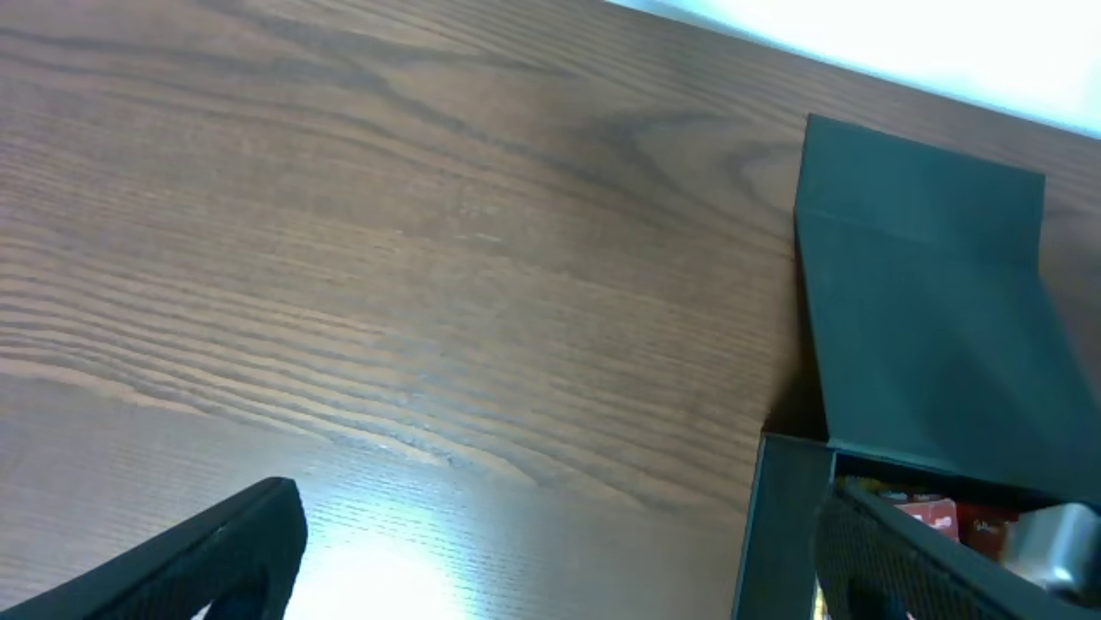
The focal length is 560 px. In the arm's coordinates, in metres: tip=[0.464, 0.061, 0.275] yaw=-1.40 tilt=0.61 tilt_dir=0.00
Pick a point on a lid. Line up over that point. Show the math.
Lid: pixel (957, 396)
Going straight down, the gripper lands at: (500, 420)
Error right in the image ≈ 0.281 m
Error up in the image ≈ 0.019 m
Image right, in the arm's axes = (cos(yaw), sin(yaw)) = (cos(-1.40), sin(-1.40)) = (0.170, -0.985)
Image up, in the arm's axes = (-sin(yaw), cos(yaw)) = (0.985, 0.170)
Move = error right × image right + error up × image up = 0.281 × (0.170, -0.985) + 0.019 × (0.985, 0.170) = (0.066, -0.274) m
Goal = tip + move = (0.464, 0.061) + (0.066, -0.274) = (0.530, -0.213) m
Distance to move = √(0.066² + (-0.274)²) = 0.282 m
Already lined up (within 0.02 m)? 0.282 ≥ 0.02, so no
